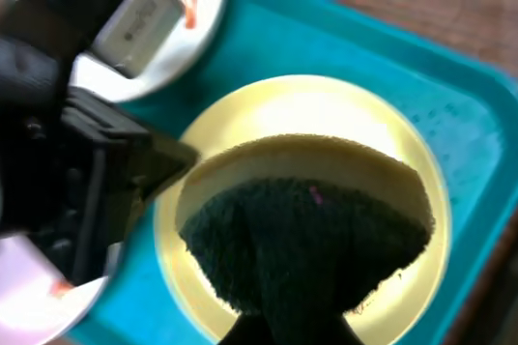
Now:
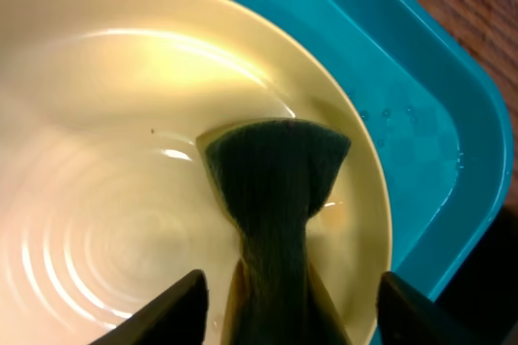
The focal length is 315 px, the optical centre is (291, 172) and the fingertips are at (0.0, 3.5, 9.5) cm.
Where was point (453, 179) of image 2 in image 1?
[497, 147]
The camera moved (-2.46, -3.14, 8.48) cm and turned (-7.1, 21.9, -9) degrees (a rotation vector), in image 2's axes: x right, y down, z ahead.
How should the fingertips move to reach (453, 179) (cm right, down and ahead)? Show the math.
Match in image 1: (497, 147)
Lens distortion: small
Without the rotation = (497, 147) rotated by (7.1, -21.9, 9) degrees = (359, 133)
Shift in x = 359 - 453 = -94 px
Pixels from centre = 359 - 291 = 68 px
Depth = (focal length * move right - pixels from centre * move ahead) / shift = (315 * (-2.46) - 68 * 8.48) / (-94) = (-774.9 - 576.64) / (-94) = -1351.54 / (-94) = 14.4 cm
Right of the camera = (x - centre x) * depth / focal length = (453 - 291) * 14.4 / 315 = 7.4 cm
Down from the camera = (y - centre y) * depth / focal length = (179 - 172) * 14.4 / 315 = 0.3 cm
Offset = (right, down, depth) - fingertips = (7.4, 0.3, 14.4) - (0.0, 3.5, 9.5) = (7.4, -3.2, 4.9) cm
Would closing now pinch that exact spot? no
